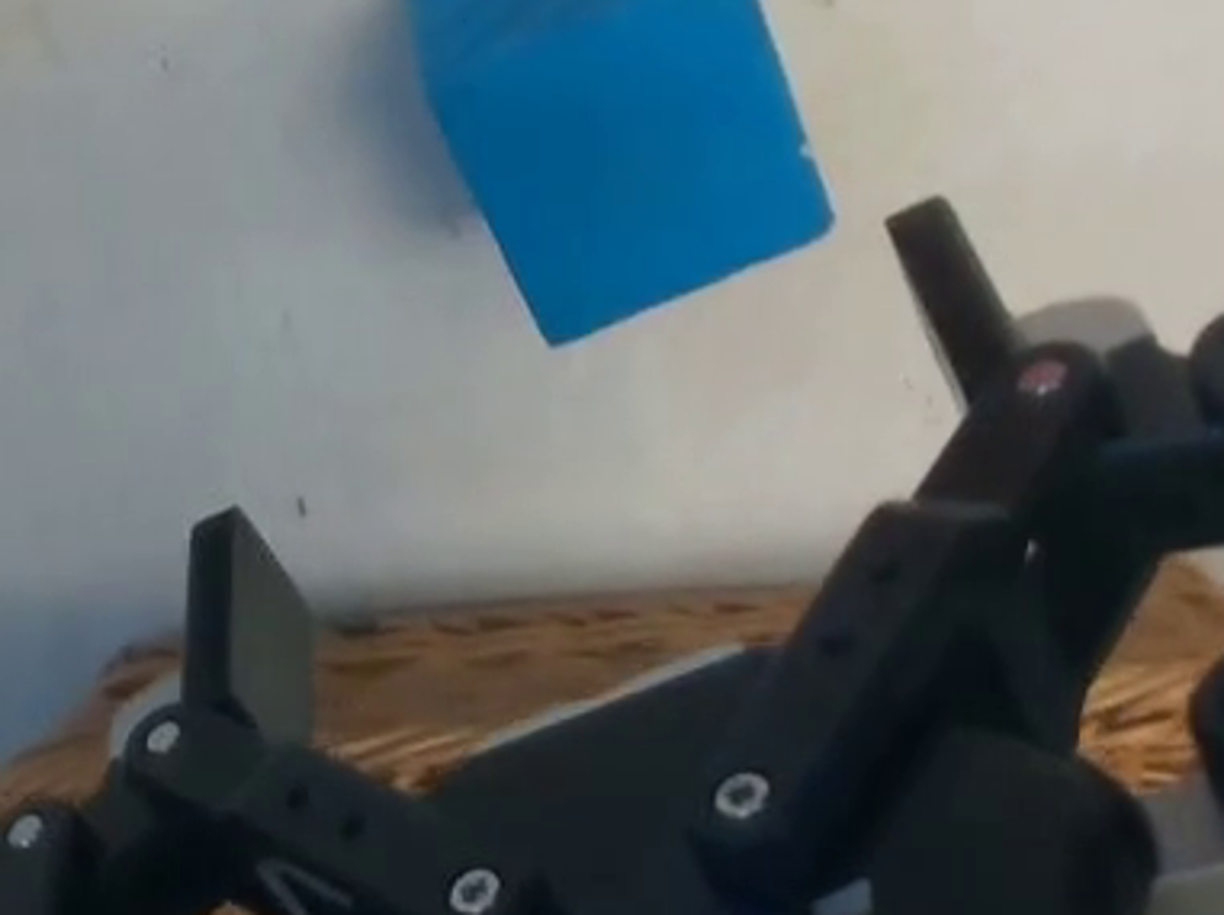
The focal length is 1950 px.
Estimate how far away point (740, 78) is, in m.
0.284
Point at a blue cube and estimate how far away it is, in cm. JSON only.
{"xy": [608, 94], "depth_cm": 28.6}
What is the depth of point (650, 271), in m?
0.305
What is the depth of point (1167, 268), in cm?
36.3
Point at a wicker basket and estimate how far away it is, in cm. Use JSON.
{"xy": [416, 688], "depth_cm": 38.0}
